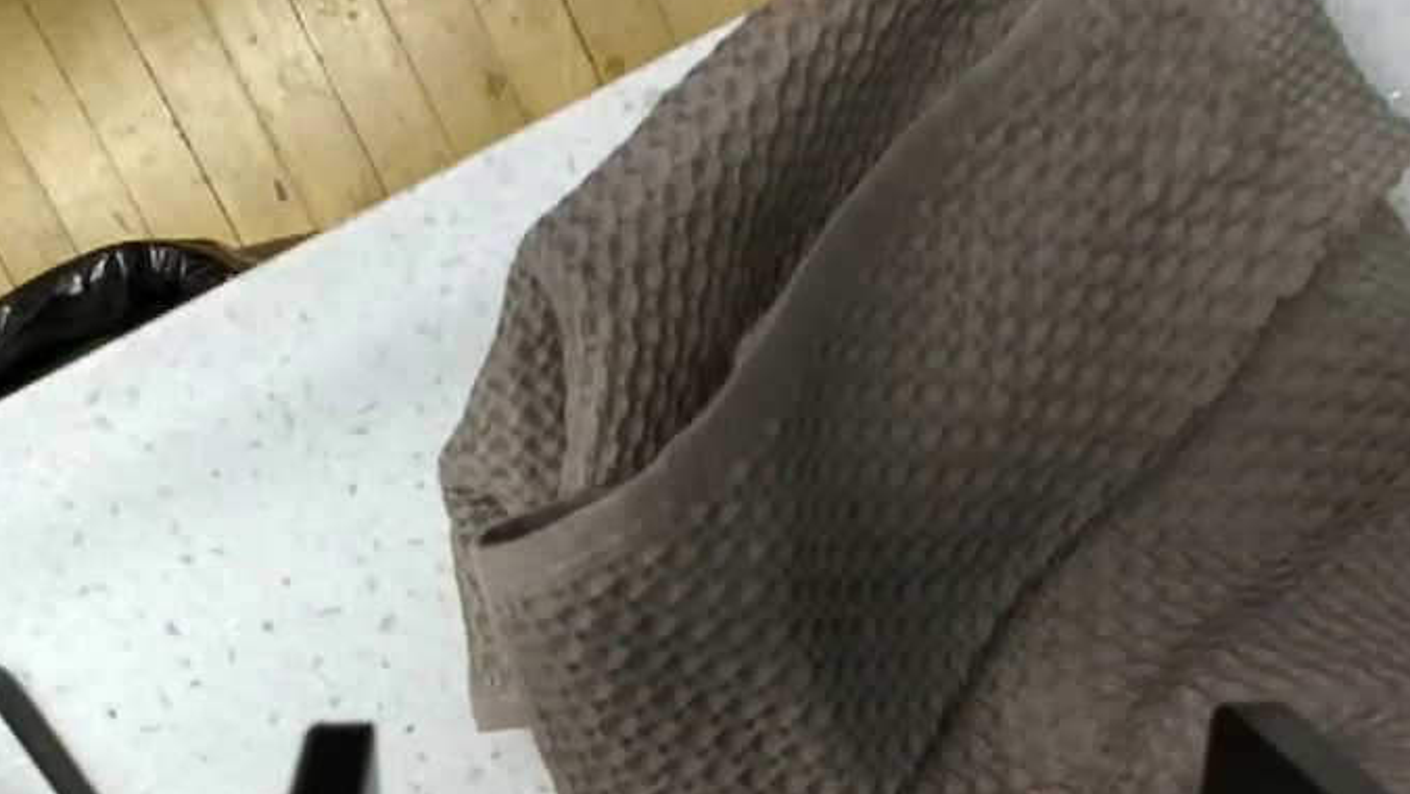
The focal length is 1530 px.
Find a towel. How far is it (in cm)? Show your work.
Pixel: (987, 454)
Endpoints: (558, 792), (1400, 224)
Apparent size = √((1400 - 558)² + (792 - 224)²) = 1016 px
Physical size ≈ 16.5 cm
Depth = focal length × physical size / apparent size = 1530 × 16.5 / 1016 = 24.8 cm
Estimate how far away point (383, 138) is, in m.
1.08
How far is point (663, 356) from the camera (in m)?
0.23
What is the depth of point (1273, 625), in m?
0.24
